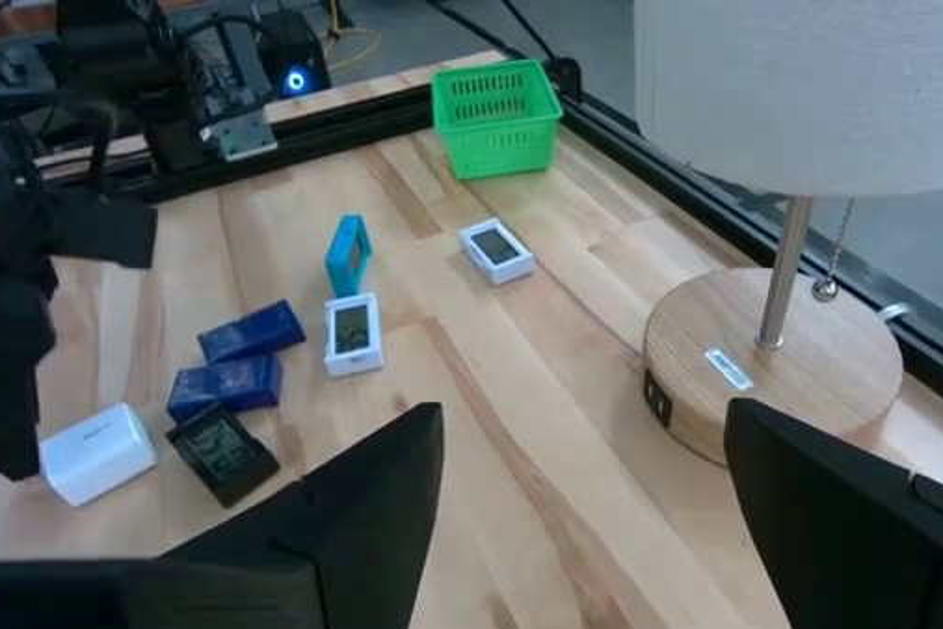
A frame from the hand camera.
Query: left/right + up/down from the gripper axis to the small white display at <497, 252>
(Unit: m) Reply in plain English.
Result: To center the small white display at <497, 252> on the tool axis, the gripper moves 0.044 meters left and 0.049 meters down.
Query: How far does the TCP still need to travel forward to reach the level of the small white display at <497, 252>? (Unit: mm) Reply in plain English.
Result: The along-axis distance from the fingertips to the small white display at <497, 252> works out to 354 millimeters.
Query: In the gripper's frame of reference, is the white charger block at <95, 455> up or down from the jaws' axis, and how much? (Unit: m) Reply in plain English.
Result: The gripper's vertical error to the white charger block at <95, 455>, expressed in its own frame, is 0.120 meters down.
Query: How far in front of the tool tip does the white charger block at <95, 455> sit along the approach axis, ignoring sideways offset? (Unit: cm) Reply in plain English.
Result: Only counting the approach direction, the white charger block at <95, 455> is forward of the fingertip plane by 18.2 centimeters.
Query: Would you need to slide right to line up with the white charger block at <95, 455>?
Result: No.
